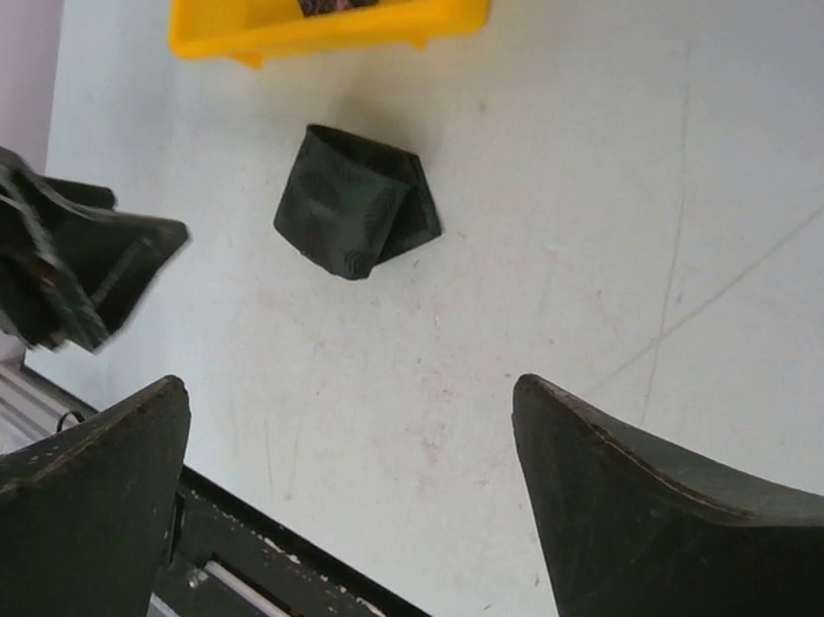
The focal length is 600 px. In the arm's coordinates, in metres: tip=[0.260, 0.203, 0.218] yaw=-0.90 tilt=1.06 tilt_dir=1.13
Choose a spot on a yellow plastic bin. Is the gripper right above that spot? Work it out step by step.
Yellow plastic bin: at (449, 13)
Spot straight below the gripper: (602, 352)
Gap right in the picture ≈ -0.057 m
Gap up in the picture ≈ 0.178 m
Picture right, in the arm's axes = (cos(yaw), sin(yaw)) = (cos(-0.90), sin(-0.90)) = (0.622, -0.783)
Picture up, in the arm's axes = (-sin(yaw), cos(yaw)) = (0.783, 0.622)
Move = gap right · picture right + gap up · picture up = -0.057 · (0.622, -0.783) + 0.178 · (0.783, 0.622) = (0.104, 0.155) m
Target = tip + move = (0.260, 0.203) + (0.104, 0.155) = (0.364, 0.358) m
Distance to move = √(0.104² + 0.155²) = 0.187 m
Lined up (within 0.02 m)? 0.187 ≥ 0.02, so no
